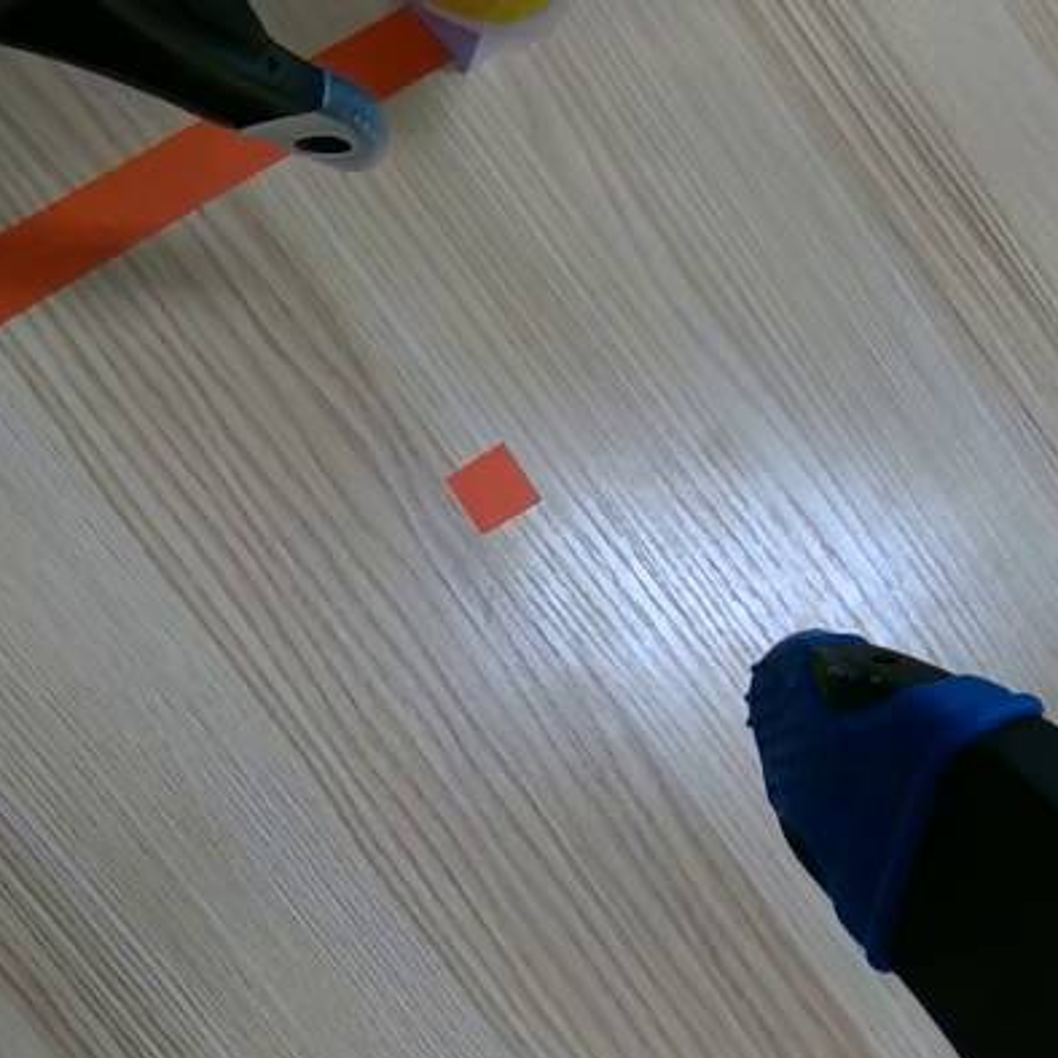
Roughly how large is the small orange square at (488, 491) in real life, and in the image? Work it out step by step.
True span: about 2.0 cm
Endpoints: (462, 508), (521, 471)
Apparent span = sqrt((521 - 462)^2 + (508 - 471)^2) = 70 px
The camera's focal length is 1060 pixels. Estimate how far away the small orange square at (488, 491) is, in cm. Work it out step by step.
Distance from the camera = focal length * true span / apparent span = 1060 * 2.0 / 70 = 30.3 cm
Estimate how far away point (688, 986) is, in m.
0.292
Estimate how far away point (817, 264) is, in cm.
32.1
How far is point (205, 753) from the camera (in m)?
0.270
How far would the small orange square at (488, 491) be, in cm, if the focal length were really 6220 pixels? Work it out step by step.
Distance from the camera = focal length * true span / apparent span = 6220 * 2.0 / 70 = 177.7 cm
